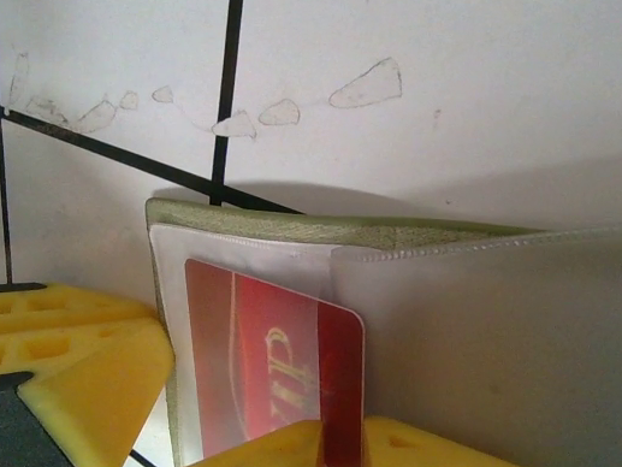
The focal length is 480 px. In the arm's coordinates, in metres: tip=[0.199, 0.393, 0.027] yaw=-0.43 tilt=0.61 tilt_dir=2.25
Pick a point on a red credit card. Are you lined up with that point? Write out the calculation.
Red credit card: pixel (278, 353)
Going straight down, the gripper lands at: (344, 441)
Error right in the image ~ -0.017 m
Error up in the image ~ 0.014 m
Image right, in the arm's axes = (cos(yaw), sin(yaw)) = (cos(-0.43), sin(-0.43)) = (0.909, -0.417)
Image up, in the arm's axes = (-sin(yaw), cos(yaw)) = (0.417, 0.909)
Move = error right * image right + error up * image up = -0.017 * (0.909, -0.417) + 0.014 * (0.417, 0.909) = (-0.010, 0.020) m
Goal = tip + move = (0.199, 0.393) + (-0.010, 0.020) = (0.189, 0.413) m
Distance to move = sqrt((-0.010)**2 + 0.020**2) = 0.022 m
Lined up (within 0.02 m)? 0.022 >= 0.02, so no
